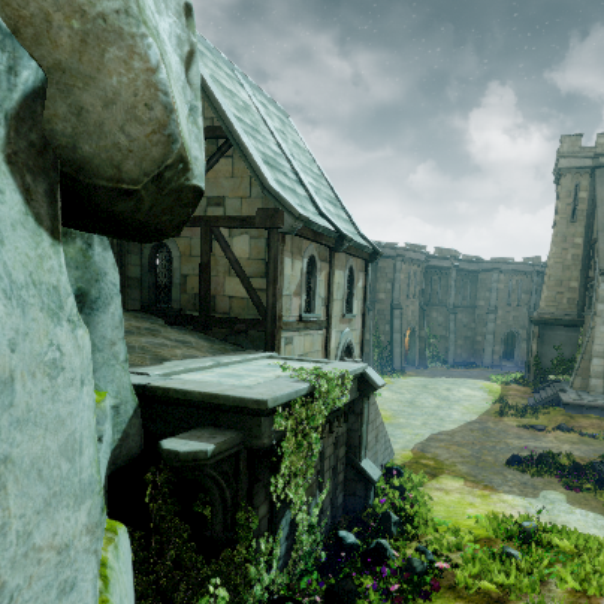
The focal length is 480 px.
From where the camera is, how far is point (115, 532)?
15.8ft

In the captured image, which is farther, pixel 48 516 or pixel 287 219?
pixel 287 219

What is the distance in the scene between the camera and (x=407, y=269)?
40653mm

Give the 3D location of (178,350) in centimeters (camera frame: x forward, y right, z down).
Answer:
(1179, -284, 124)

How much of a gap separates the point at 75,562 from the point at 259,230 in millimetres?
11510

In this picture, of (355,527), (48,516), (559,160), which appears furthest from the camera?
(559,160)

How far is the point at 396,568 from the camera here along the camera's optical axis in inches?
297

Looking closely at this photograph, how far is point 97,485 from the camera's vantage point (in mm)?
3078

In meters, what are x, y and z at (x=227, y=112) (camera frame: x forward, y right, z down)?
(14.23, -1.88, -5.04)

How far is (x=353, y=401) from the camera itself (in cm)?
1186

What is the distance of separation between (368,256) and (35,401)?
733 inches

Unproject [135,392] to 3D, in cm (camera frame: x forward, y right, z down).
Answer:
(819, -269, 155)

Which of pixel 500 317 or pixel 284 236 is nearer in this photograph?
pixel 284 236

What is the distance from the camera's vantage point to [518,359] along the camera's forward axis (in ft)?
146

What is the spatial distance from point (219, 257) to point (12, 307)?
39.2 feet

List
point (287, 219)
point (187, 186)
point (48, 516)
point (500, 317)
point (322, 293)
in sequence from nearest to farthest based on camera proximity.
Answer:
point (48, 516) → point (187, 186) → point (287, 219) → point (322, 293) → point (500, 317)

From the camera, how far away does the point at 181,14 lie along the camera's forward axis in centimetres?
397

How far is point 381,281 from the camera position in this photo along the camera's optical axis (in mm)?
39913

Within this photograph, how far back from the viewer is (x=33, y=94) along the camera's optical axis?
2895 mm

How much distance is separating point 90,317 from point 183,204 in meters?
3.94

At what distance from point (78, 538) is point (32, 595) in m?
0.39

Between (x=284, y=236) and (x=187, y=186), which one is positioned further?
(x=284, y=236)

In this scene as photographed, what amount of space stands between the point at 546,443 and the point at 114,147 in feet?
65.2
